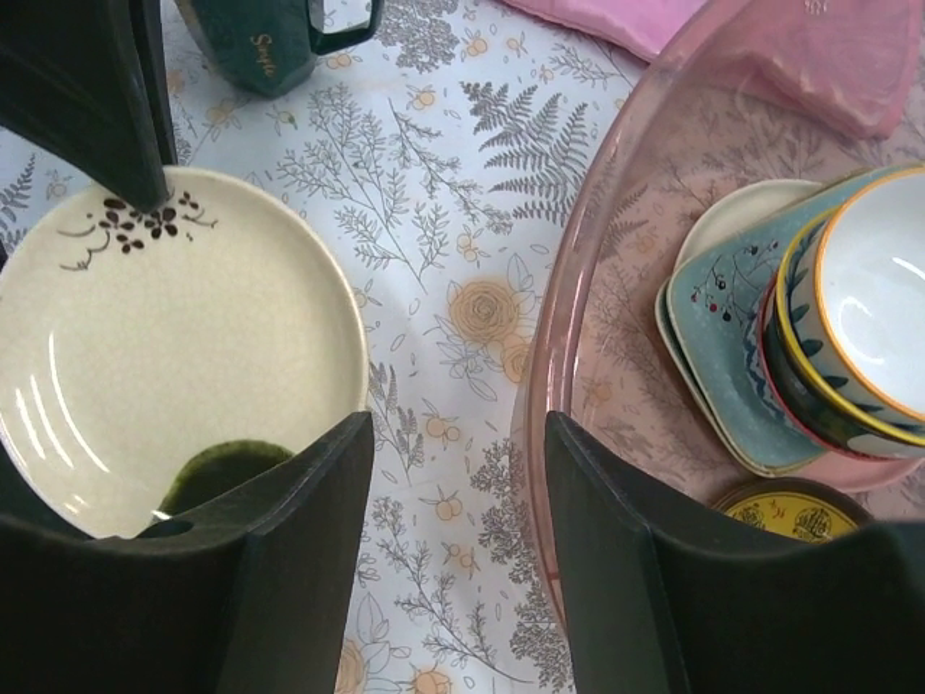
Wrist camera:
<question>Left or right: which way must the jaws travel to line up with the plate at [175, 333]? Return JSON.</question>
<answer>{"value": "left"}</answer>
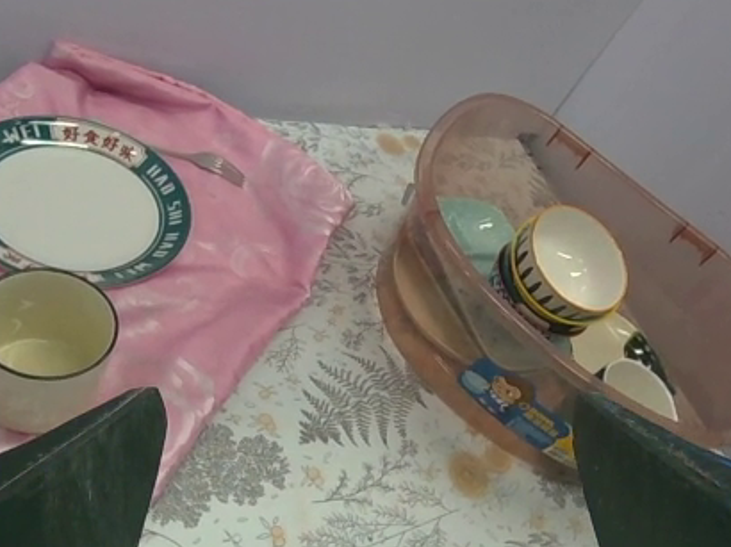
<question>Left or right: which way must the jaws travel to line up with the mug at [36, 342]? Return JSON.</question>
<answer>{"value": "left"}</answer>
